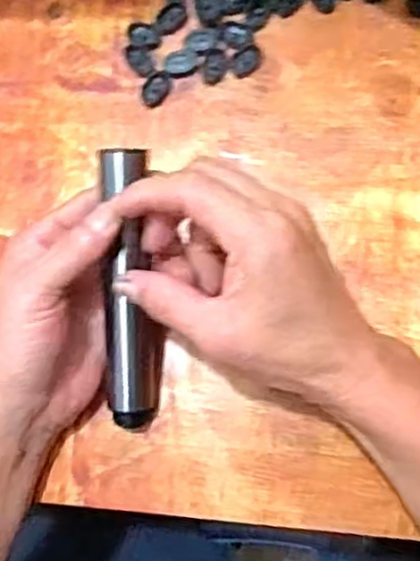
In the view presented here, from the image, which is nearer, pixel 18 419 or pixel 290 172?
pixel 18 419

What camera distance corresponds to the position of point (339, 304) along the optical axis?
1.082 feet

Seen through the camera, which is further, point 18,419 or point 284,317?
point 18,419

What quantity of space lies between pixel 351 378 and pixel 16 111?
0.270 meters

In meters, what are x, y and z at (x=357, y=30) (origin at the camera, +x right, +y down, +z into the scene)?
(0.089, -0.150, 0.429)

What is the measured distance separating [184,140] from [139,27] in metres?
0.081

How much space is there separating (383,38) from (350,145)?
0.069m

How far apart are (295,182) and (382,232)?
0.058 m

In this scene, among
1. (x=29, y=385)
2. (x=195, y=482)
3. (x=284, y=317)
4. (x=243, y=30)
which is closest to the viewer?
(x=284, y=317)

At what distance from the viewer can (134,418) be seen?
0.390 metres

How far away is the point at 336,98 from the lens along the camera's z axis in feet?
1.385

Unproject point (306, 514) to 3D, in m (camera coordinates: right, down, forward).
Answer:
(0.054, 0.130, 0.385)

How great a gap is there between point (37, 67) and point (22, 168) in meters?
0.067

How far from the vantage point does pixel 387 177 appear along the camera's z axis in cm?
41.1

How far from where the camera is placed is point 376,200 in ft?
1.344

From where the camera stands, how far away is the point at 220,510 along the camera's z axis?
390 millimetres

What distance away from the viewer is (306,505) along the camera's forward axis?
1.263ft

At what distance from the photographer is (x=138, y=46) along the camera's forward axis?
43.8 centimetres

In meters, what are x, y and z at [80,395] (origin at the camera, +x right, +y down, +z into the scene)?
(-0.072, 0.064, 0.384)

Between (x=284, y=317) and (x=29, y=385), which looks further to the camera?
(x=29, y=385)

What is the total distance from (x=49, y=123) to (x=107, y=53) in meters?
0.057

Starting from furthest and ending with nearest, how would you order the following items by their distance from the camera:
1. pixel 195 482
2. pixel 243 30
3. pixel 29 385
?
1. pixel 243 30
2. pixel 195 482
3. pixel 29 385

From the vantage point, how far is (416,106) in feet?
1.372
